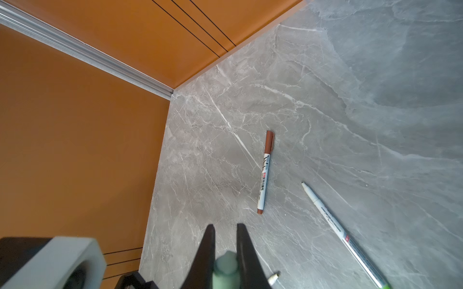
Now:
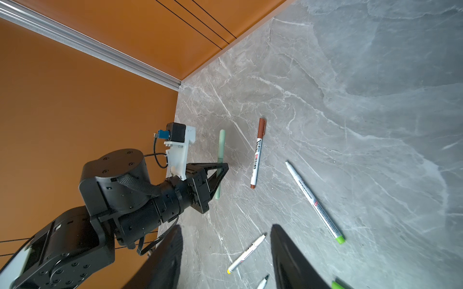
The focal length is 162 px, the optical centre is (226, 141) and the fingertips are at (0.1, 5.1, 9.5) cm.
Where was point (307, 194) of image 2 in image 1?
[334, 225]
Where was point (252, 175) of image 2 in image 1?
[259, 198]
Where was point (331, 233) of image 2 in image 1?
[372, 279]
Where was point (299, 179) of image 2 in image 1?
[322, 206]
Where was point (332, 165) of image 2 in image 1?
[363, 190]
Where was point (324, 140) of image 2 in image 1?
[350, 158]
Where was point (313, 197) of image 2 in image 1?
[342, 230]
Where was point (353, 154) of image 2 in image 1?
[391, 176]
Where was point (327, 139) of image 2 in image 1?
[355, 157]
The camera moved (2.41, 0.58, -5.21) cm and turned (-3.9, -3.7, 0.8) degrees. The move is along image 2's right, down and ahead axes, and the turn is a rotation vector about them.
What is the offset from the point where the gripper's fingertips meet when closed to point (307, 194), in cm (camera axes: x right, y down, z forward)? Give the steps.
Same point in image 1: (334, 225)
Lens distortion: small
With the camera's turn undone = (334, 225) rotated by (3.9, 3.7, -0.8) degrees = (347, 213)
Parallax in x = 347 - 307 = 40 px
Pixels from centre = 347 - 226 = 121 px
Depth = (focal length * move right - pixels from centre * move ahead) / parallax = (162 * 2.41 - 121 * (-5.21)) / 40 = (390.42 - (-630.41)) / 40 = 1020.83 / 40 = 25.5 cm
Right of the camera ≈ 12.8 cm
Down from the camera ≈ 7.8 cm
Offset = (right, down, depth) - fingertips = (12.8, 7.8, 25.5) - (0.1, 5.1, 9.5) = (12.7, 2.7, 16.0) cm
Between the fingers? no
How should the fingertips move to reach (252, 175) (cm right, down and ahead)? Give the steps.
Same point in image 1: (259, 198)
Lens distortion: small
With the camera's turn undone = (259, 198) rotated by (3.9, 3.7, -0.8) degrees = (270, 186)
Parallax in x = 270 - 252 = 18 px
Pixels from centre = 270 - 226 = 44 px
Depth = (focal length * move right - pixels from centre * move ahead) / parallax = (162 * 2.41 - 44 * (-5.21)) / 18 = (390.42 - (-229.24)) / 18 = 619.66 / 18 = 34.4 cm
Right of the camera ≈ 5.5 cm
Down from the camera ≈ 6.9 cm
Offset = (right, down, depth) - fingertips = (5.5, 6.9, 34.4) - (0.1, 5.1, 9.5) = (5.4, 1.8, 24.9) cm
Between the fingers? no
